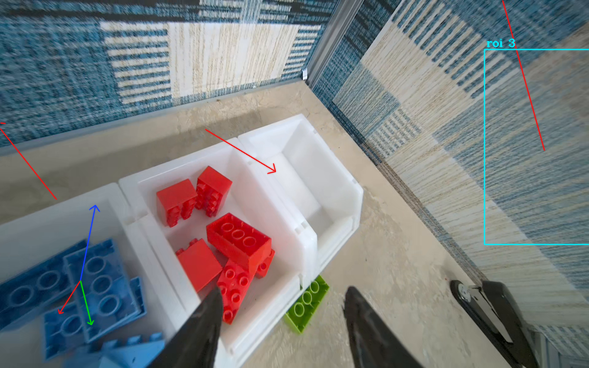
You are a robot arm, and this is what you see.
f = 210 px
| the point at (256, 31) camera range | 35.5 centimetres |
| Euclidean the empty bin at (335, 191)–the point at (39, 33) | 36.3 centimetres |
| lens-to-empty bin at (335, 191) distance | 31.5 centimetres |
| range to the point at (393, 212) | 41.3 centimetres |
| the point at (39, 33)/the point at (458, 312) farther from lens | the point at (458, 312) |
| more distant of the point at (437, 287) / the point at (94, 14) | the point at (437, 287) |
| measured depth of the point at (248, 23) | 33.6 centimetres |
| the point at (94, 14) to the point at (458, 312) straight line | 64.3 centimetres |
